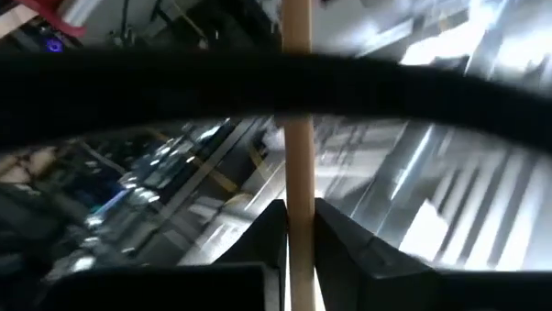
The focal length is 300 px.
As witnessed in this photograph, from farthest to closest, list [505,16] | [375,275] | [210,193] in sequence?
1. [210,193]
2. [505,16]
3. [375,275]

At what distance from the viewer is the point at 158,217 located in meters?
4.197

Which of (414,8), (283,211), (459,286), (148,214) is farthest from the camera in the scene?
(148,214)

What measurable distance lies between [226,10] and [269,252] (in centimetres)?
552.9

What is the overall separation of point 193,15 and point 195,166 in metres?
2.414

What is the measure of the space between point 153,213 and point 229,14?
3.408 m

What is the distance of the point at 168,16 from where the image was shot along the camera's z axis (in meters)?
4.497

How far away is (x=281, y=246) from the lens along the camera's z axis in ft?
0.242

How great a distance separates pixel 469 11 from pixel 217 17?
140.37 inches

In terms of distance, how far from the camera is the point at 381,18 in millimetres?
3803

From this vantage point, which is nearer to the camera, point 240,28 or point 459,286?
point 459,286

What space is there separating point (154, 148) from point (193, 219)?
48.00 inches

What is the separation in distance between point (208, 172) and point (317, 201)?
480.3 centimetres

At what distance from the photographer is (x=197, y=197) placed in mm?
4579

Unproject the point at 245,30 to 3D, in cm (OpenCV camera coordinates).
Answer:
(-51.6, -208.9, 501.0)

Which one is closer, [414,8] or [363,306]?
[363,306]

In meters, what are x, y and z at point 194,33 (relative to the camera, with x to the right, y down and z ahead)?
(-1.282, -1.925, 4.712)

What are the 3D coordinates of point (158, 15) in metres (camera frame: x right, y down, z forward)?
(-1.674, -1.991, 4.229)

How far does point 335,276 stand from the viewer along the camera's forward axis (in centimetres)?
8.0

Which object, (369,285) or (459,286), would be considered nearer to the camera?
(459,286)

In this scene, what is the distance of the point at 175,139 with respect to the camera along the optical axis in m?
4.625

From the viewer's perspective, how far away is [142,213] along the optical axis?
4113mm

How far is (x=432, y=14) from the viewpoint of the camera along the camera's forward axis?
3.374m
